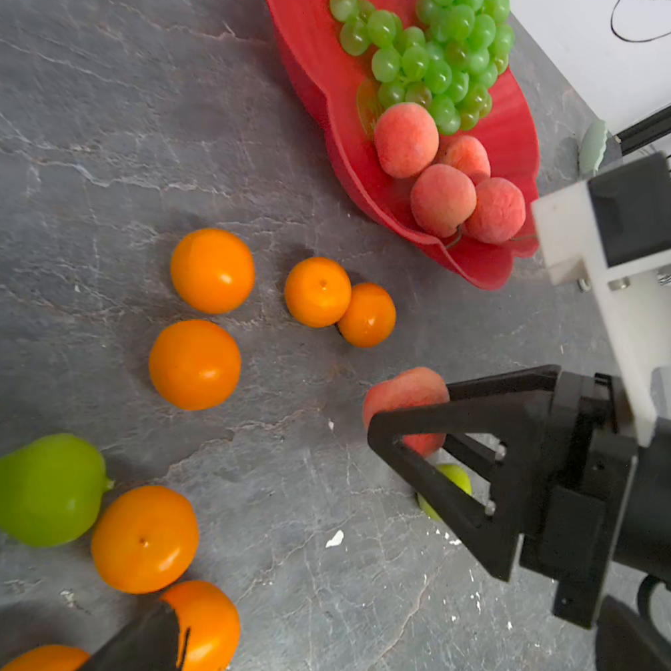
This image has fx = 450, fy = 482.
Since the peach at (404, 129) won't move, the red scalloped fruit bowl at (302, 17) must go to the right in the image to meet it.
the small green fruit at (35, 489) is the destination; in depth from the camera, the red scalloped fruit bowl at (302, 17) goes closer
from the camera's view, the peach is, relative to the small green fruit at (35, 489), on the right.
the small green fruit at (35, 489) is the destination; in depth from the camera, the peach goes closer
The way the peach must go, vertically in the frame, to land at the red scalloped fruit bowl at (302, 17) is up.
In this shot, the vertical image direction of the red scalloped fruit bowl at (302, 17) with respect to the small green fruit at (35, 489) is up.
